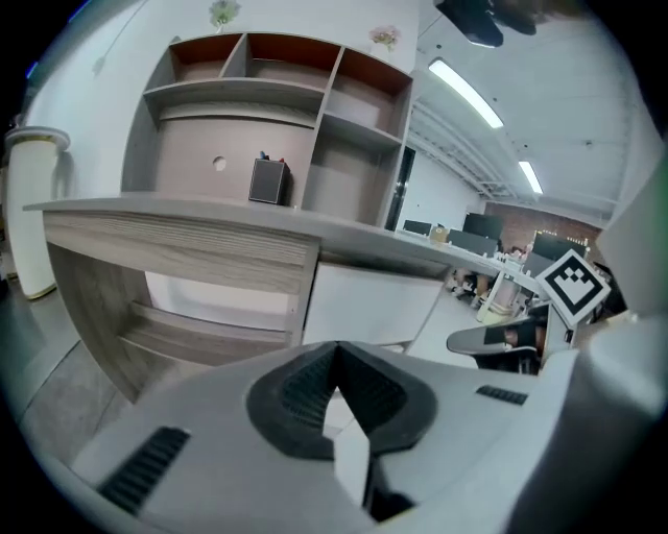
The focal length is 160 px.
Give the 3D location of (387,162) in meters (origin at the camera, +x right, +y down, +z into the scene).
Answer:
(0.184, -0.372, 0.477)

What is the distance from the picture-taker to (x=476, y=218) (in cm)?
195.4

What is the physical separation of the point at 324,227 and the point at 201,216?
121 mm

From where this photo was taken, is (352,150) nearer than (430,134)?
Yes

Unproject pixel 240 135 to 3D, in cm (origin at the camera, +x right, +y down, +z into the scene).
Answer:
(-31.0, -43.6, 37.7)

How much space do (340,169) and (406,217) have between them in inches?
159.62

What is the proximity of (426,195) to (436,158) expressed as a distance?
1.174 meters

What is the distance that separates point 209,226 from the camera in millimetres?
136

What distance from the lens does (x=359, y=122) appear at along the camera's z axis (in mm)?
364

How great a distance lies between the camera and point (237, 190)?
0.444 meters

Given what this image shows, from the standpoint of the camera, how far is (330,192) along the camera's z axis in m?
0.513

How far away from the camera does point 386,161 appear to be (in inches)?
18.95

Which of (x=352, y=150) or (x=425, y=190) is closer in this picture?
(x=352, y=150)

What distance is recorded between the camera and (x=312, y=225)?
149 mm

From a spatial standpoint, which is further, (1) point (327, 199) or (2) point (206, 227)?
(1) point (327, 199)

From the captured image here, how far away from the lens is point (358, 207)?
0.553 metres

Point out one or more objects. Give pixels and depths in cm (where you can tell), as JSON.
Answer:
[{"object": "black box", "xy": [269, 180], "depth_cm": 38.4}, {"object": "white panel", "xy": [371, 304]}, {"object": "white bin", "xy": [32, 250]}]

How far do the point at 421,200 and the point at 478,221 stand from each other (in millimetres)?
2246
